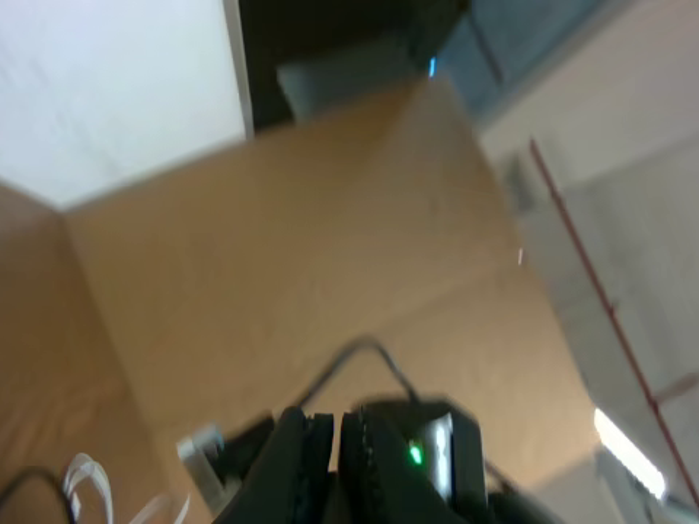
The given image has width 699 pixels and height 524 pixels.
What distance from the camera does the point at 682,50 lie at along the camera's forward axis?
1768 mm

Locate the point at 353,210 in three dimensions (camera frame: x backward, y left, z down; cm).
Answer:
(-89.3, -0.6, -9.7)

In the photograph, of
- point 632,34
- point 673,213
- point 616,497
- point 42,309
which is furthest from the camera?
point 616,497

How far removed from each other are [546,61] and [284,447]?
80.66 inches

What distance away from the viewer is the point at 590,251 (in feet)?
9.314

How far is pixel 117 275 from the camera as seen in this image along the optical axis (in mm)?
813

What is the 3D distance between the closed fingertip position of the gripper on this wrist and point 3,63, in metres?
0.538

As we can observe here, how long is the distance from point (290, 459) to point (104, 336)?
82.4 cm

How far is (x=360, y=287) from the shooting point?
0.879 m

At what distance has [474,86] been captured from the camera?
2.473 m

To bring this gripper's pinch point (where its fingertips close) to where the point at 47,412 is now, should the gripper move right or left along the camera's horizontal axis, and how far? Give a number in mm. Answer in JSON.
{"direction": "left", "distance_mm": 337}

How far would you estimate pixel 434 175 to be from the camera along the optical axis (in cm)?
92.5

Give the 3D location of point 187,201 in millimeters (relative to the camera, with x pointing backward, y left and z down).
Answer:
(-849, 295, -110)

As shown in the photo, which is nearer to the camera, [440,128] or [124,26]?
[124,26]

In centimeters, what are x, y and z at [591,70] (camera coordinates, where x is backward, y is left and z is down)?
(-179.8, -91.4, -72.3)

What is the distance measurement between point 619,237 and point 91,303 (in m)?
2.891

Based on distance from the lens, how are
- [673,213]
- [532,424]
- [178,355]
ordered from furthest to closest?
[673,213]
[532,424]
[178,355]

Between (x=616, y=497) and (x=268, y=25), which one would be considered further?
(x=616, y=497)

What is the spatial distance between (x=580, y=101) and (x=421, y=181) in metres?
1.472

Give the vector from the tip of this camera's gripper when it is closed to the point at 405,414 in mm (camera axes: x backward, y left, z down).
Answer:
(-181, -36, 55)

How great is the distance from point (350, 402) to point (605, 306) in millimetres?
2531

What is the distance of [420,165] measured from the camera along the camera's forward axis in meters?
0.923

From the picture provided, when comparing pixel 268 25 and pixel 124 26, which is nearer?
pixel 124 26

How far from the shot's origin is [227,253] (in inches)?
33.42

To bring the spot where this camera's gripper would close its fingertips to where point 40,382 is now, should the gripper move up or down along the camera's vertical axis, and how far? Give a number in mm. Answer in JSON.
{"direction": "down", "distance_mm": 105}

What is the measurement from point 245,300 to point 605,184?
8.802 ft

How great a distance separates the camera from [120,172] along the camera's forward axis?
78.1cm
